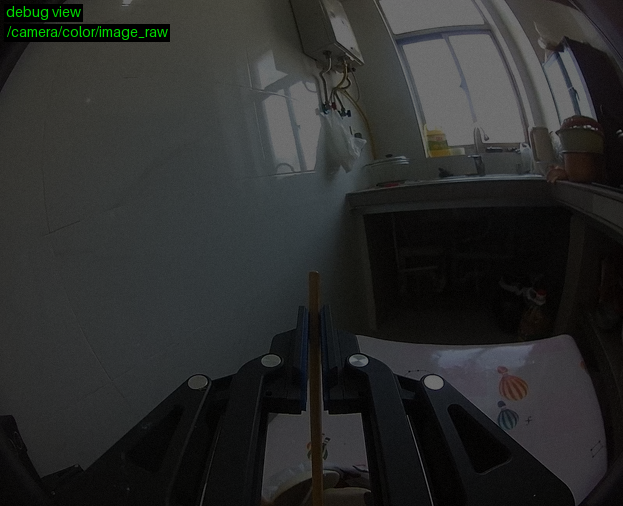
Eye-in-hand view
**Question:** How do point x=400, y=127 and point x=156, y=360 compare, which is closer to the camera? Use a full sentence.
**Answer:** For point x=400, y=127 versus point x=156, y=360, closer to the camera is point x=156, y=360.

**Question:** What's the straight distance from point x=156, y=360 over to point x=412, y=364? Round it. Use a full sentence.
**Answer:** Between point x=156, y=360 and point x=412, y=364, the distance is 52 centimeters.

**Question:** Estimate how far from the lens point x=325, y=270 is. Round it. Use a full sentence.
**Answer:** Seen from the camera, point x=325, y=270 lies at a depth of 91 centimeters.

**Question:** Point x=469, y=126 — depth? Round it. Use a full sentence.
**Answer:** The depth of point x=469, y=126 is 115 centimeters.

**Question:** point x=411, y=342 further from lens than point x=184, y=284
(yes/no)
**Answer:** yes

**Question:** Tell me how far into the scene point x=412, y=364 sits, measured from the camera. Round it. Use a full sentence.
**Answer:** The range from the camera to point x=412, y=364 is 42 centimeters.

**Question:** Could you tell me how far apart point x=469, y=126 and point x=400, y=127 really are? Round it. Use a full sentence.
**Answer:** Point x=469, y=126 and point x=400, y=127 sit about 49 centimeters from each other.

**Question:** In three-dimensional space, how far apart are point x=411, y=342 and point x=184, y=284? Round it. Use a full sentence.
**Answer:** Going straight from point x=411, y=342 to point x=184, y=284 covers 108 centimeters.

